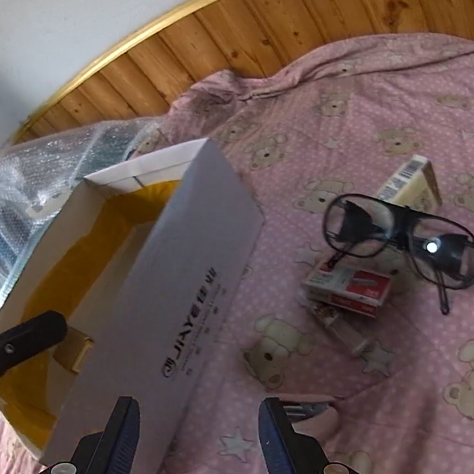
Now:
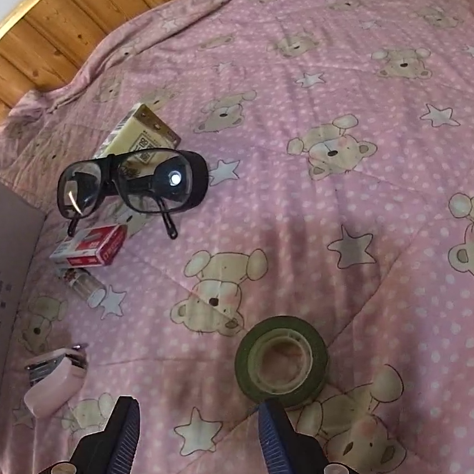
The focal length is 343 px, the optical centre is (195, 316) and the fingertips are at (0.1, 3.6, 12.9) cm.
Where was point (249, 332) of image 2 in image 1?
out of view
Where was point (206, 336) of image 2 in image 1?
[473, 424]
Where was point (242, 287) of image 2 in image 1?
out of view
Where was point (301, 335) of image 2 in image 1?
out of view
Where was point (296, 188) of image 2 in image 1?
out of view
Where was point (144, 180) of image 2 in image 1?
[420, 241]
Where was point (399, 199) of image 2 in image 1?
out of view
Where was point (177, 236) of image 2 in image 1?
[448, 314]
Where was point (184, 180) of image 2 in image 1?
[464, 261]
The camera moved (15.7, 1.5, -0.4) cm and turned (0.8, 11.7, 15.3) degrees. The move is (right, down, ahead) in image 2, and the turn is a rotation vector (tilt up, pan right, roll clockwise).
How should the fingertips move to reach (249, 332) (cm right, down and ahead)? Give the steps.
Same point in image 1: out of view, so can't triangulate
Estimated depth ~ 17.9 cm
Right of the camera = (x - centre x) * depth / focal length = (249 - 195) * 17.9 / 343 = 2.8 cm
Down from the camera = (y - centre y) * depth / focal length = (332 - 316) * 17.9 / 343 = 0.8 cm
Offset = (right, down, depth) - fingertips = (2.8, 0.8, 17.9) - (0.1, 3.6, 12.9) = (2.7, -2.8, 5.0) cm
If I closed now, would that point be between the fingertips? no
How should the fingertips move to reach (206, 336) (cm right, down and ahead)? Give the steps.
Same point in image 1: (473, 424)
Lens distortion: too large to triangulate
Estimated depth ~ 20.2 cm
Right of the camera = (x - centre x) * depth / focal length = (206 - 195) * 20.2 / 343 = 0.6 cm
Down from the camera = (y - centre y) * depth / focal length = (336 - 316) * 20.2 / 343 = 1.2 cm
Offset = (right, down, depth) - fingertips = (0.6, 1.2, 20.2) - (0.1, 3.6, 12.9) = (0.5, -2.4, 7.3) cm
If I closed now, would that point be between the fingertips? no
